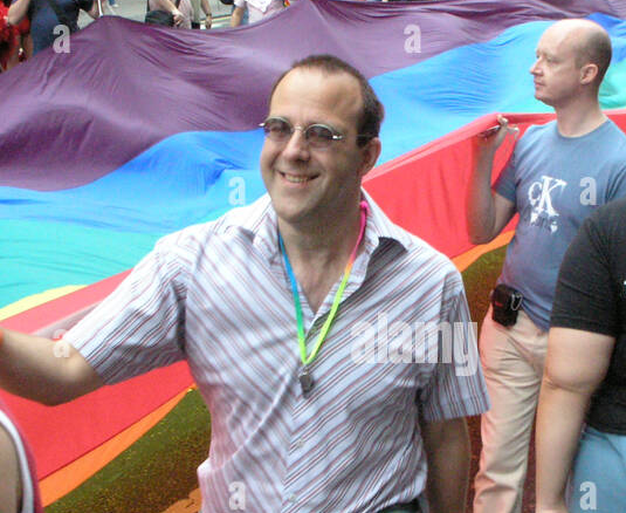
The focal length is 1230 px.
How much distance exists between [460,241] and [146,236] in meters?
1.86

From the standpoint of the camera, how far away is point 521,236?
4453 mm

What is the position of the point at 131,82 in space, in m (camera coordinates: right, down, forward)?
(-1.01, -0.96, 7.15)

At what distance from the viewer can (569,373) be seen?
2.91m

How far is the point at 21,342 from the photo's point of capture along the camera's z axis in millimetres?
2562

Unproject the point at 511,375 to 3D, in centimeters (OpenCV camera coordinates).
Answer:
(72, 43, 440)

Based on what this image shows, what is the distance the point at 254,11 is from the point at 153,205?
1146 cm

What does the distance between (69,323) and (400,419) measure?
1.31 metres

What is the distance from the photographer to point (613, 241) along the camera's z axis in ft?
9.43

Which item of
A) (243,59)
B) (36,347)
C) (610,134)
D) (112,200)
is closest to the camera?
(36,347)

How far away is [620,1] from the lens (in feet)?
39.8

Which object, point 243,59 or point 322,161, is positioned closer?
point 322,161

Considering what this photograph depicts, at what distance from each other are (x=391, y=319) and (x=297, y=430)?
335 mm

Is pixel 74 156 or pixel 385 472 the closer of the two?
pixel 385 472

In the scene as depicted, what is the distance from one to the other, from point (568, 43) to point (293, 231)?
194 cm

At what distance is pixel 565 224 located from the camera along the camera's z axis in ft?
14.0

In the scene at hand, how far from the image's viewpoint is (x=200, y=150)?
6.89 metres

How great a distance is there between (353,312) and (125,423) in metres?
1.94

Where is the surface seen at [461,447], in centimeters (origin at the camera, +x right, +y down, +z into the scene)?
(37, 47, 298)

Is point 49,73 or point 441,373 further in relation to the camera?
point 49,73

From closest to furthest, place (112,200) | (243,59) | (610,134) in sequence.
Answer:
(610,134) < (112,200) < (243,59)

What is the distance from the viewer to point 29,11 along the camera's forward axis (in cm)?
1315

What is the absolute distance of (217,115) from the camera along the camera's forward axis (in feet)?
24.4
